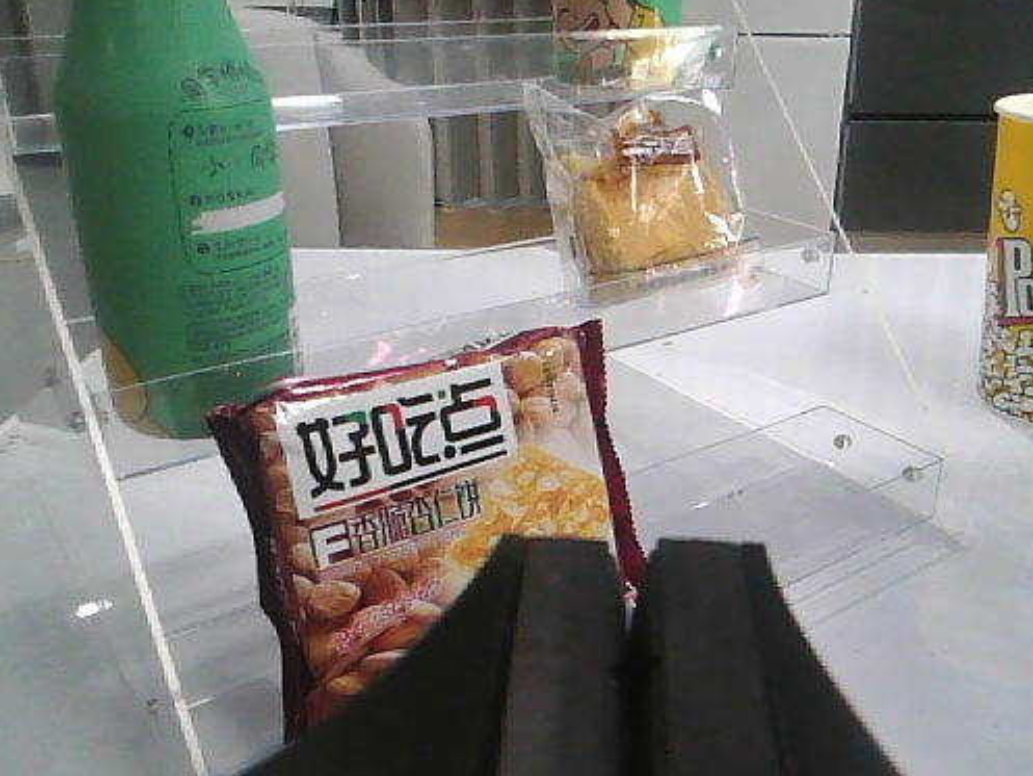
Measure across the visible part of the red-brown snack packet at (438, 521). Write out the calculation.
Real span ≈ 13.9 cm
Edges: (258, 567), (622, 476)
Span in the image = √((622 − 258)² + (567 − 476)²) = 375 px
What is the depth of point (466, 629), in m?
0.095
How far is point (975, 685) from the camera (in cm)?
39.4
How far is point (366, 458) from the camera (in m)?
0.331
